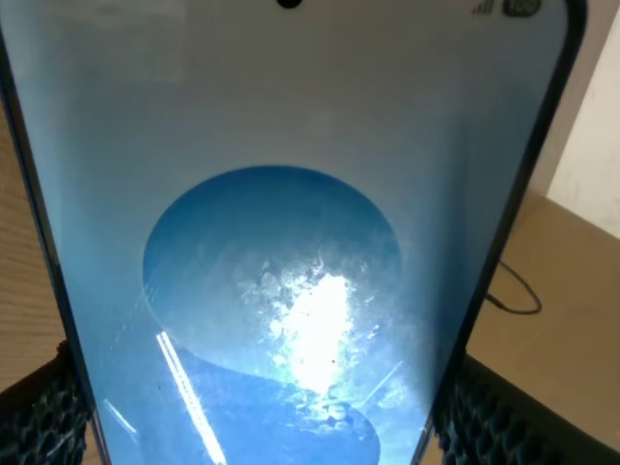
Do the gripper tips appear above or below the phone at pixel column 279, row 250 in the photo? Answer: below
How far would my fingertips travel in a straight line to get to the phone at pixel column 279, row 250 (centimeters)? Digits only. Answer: 3.5
